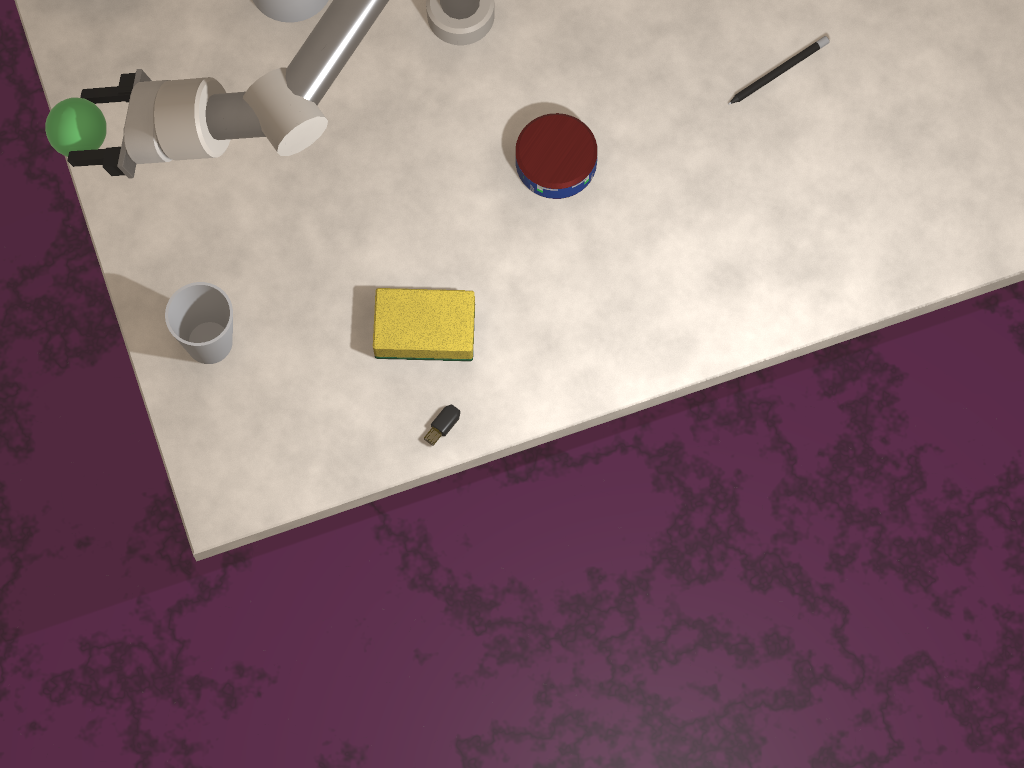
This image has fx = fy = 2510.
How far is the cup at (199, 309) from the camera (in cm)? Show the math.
Real span: about 8.0 cm
Edges: (199, 282), (199, 361)
Apparent span = 361 - 282 = 79 px
Depth = focal length * real span / apparent span = 2510 * 8.0 / 79 = 254.2 cm
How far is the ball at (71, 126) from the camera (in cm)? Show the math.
Real span: about 5.5 cm
Edges: (46, 133), (104, 118)
Apparent span = sqrt((104 - 46)^2 + (133 - 118)^2) = 60 px
Depth = focal length * real span / apparent span = 2510 * 5.5 / 60 = 230.1 cm
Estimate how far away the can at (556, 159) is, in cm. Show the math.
Real span: about 8.9 cm
Edges: (556, 113), (556, 198)
Apparent span = 198 - 113 = 85 px
Depth = focal length * real span / apparent span = 2510 * 8.9 / 85 = 262.8 cm
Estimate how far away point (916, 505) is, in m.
3.305
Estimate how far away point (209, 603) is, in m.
3.270
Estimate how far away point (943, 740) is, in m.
3.206
